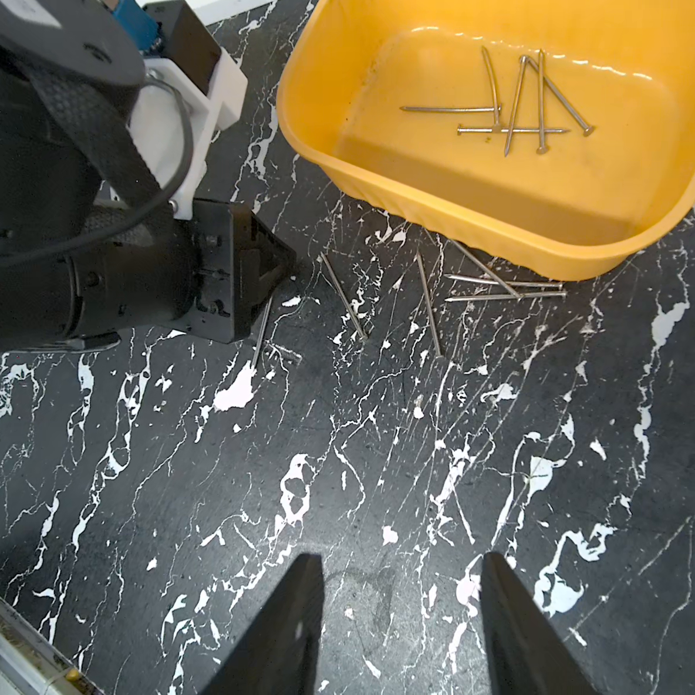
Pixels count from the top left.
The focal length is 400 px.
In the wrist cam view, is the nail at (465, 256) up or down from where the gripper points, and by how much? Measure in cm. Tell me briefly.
Roughly 1.9 centimeters up.

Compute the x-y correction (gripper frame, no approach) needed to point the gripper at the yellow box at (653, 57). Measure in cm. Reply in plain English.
15.3 centimeters right and 12.8 centimeters up to line up with the yellow box.

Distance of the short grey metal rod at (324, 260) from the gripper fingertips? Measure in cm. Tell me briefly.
Estimated at 23.7 centimeters.

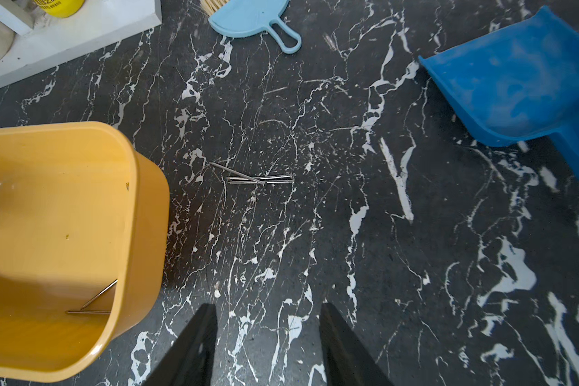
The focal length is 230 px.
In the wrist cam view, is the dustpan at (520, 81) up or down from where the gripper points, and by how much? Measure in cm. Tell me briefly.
Roughly 7.1 centimeters up.

